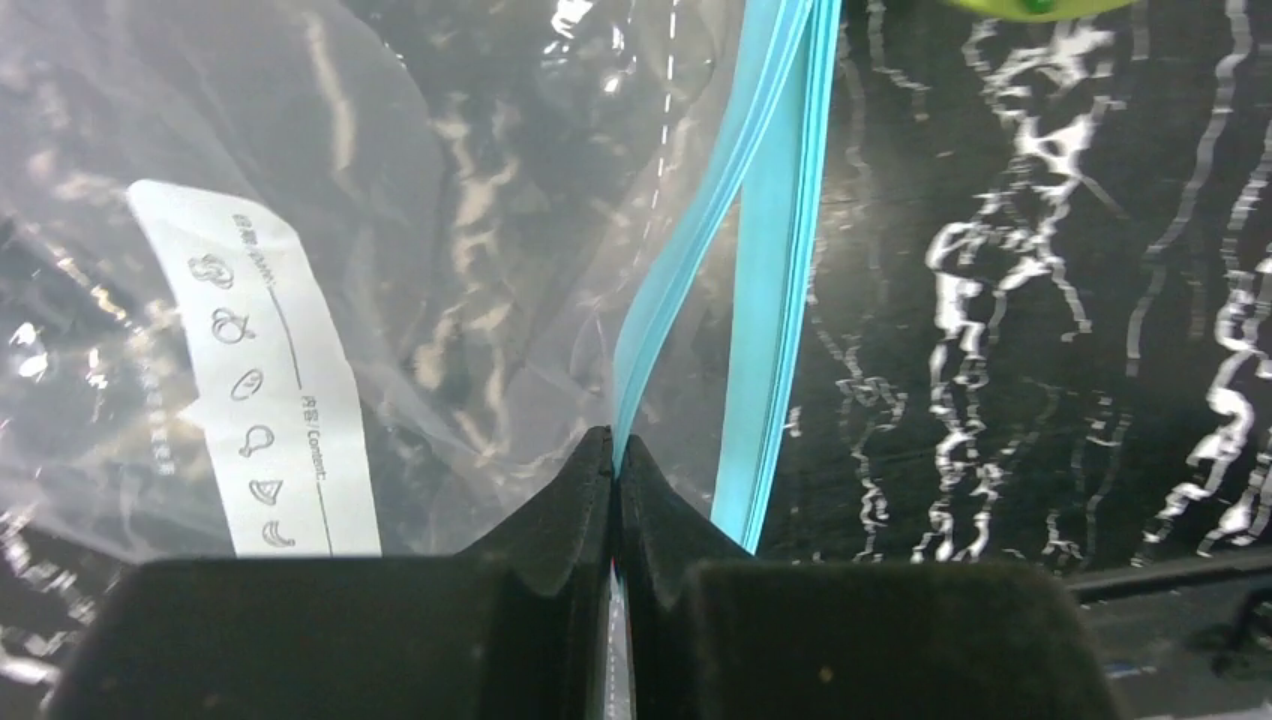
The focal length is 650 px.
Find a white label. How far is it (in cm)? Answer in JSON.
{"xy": [276, 413], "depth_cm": 26.7}
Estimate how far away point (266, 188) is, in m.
0.226
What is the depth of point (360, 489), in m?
0.289
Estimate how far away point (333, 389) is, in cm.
26.4
